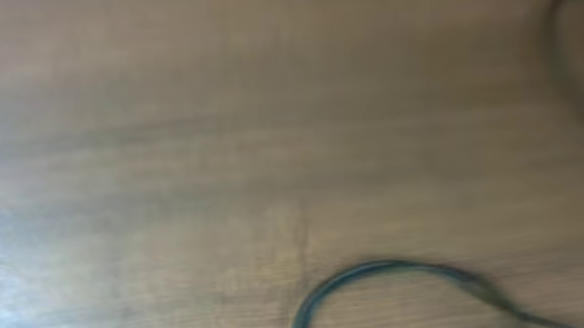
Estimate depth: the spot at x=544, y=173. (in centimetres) 28.4 cm
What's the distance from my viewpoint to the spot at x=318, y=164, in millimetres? 292 mm
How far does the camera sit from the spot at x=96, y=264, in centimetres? 27.6 cm
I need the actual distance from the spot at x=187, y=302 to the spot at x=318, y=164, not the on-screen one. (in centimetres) 10.6 cm
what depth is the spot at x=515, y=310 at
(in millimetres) 258 mm
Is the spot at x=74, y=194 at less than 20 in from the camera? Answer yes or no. Yes
